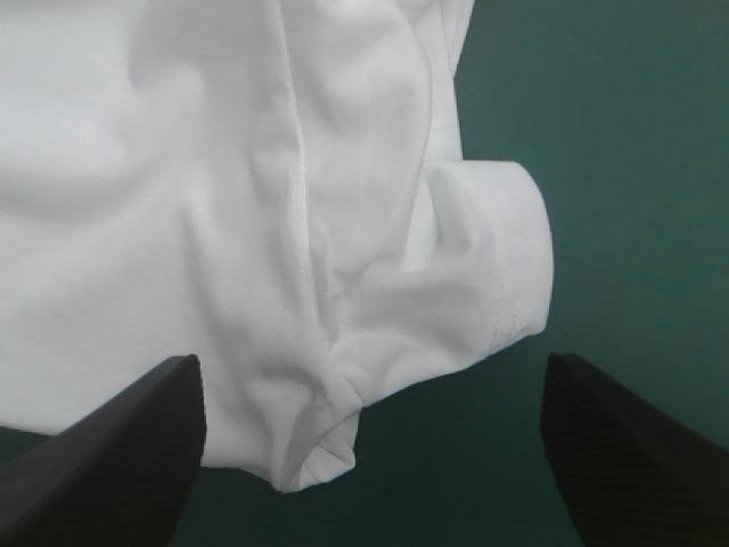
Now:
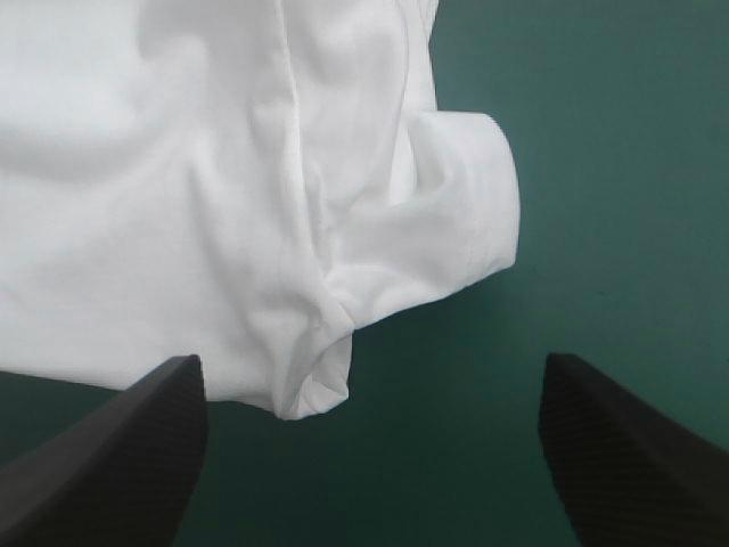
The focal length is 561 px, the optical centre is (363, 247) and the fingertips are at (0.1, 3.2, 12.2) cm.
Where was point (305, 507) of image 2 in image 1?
out of view
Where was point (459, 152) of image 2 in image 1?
[486, 211]
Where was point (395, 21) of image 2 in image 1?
[417, 67]
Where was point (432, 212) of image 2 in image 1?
[453, 279]
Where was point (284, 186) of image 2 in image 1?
[287, 243]
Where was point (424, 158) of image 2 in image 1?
[446, 217]
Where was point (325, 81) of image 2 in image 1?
[334, 130]
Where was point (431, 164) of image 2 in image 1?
[454, 223]
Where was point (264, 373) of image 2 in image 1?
[262, 448]
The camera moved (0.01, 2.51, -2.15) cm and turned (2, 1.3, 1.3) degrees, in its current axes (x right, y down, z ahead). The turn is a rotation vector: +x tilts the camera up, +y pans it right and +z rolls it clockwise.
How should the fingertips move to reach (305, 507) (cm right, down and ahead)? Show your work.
Same point in image 1: out of view, so can't triangulate
Depth by eye ≈ 22.2 cm
Right of the camera = (x - centre x) × depth / focal length = (305 - 363) × 22.2 / 561 = -2.3 cm
Down from the camera = (y - centre y) × depth / focal length = (507 - 247) × 22.2 / 561 = 10.3 cm
From the fingertips = (right, down, depth) - fingertips = (-2.3, 10.3, 22.2) - (0.1, 3.2, 12.2) = (-2.4, 7.1, 10.0) cm
Between the fingers? no
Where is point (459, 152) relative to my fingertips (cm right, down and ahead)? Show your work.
Same point in image 1: (486, 211)
Lens distortion: small
With the camera's turn undone = (486, 211) rotated by (-2, -1.3, -1.3) degrees = (472, 228)
Disparity in y = 228 - 152 = 76 px
Pixels from centre = 228 - 247 = -19 px
Depth = (focal length × move down - pixels from centre × move ahead) / disparity = (561 × 2.51 - (-19) × (-2.15)) / 76 = (1408.11 - 40.85) / 76 = 1367.26 / 76 = 18.0 cm
Right of the camera = (x - centre x) × depth / focal length = (459 - 363) × 18.0 / 561 = 3.1 cm
Down from the camera = (y - centre y) × depth / focal length = (152 - 247) × 18.0 / 561 = -3.0 cm
From the fingertips = (right, down, depth) - fingertips = (3.1, -3.0, 18.0) - (0.1, 3.2, 12.2) = (3.0, -6.2, 5.8) cm
Between the fingers? no
